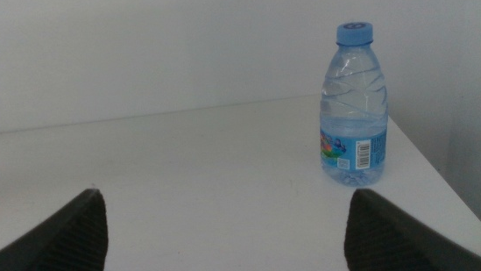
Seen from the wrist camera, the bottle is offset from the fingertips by 135 mm right.
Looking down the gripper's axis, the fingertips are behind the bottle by 257 mm.
